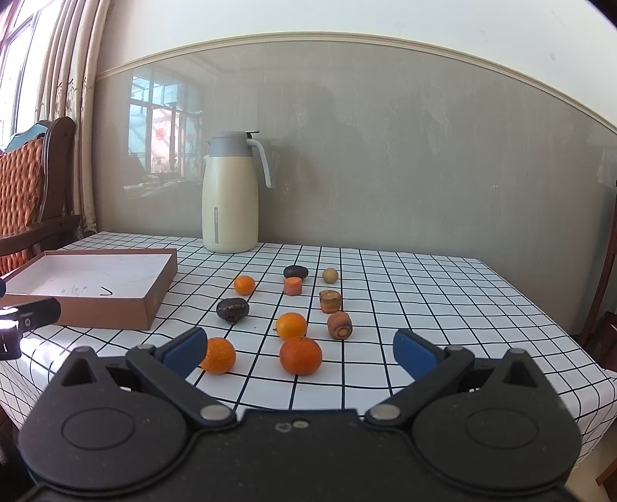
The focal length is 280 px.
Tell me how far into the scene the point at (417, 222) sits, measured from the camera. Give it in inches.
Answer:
The depth is 27.3 inches.
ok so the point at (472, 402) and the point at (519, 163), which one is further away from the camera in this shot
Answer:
It would be the point at (519, 163).
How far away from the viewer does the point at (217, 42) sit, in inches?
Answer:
Approximately 23.6 inches.
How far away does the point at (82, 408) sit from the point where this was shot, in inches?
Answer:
1.8 inches, roughly.
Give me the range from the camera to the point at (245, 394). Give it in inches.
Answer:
The point at (245, 394) sits about 9.7 inches away.
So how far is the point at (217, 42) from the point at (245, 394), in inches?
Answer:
32.8 inches
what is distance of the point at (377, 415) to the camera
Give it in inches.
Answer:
Around 2.2 inches.
